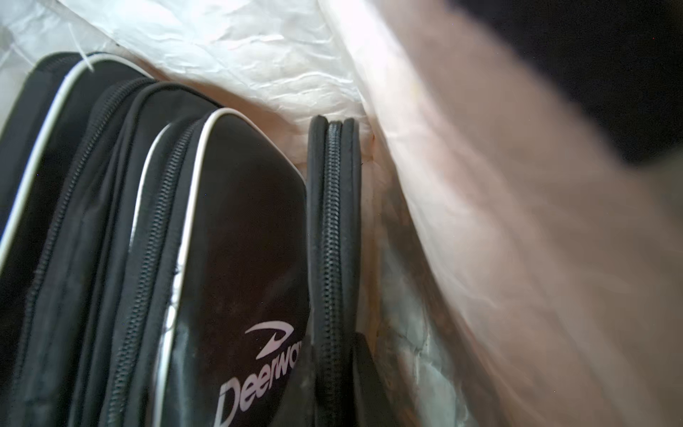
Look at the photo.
is the thin zipped case seen at x=332, y=222 further away than 4 cm from cam
Yes
How much deeper does the point at x=233, y=151 sit in the image than the point at x=74, y=216? In cm, please.
3.4 cm
Need depth of the point at x=282, y=397 from the camera. In cm, please.
6.5 cm
Estimate depth: the point at x=332, y=257. In cm, please.
8.2 cm
From where this photo was taken, how far away is the point at x=107, y=158? In cm, please.
11.1 cm
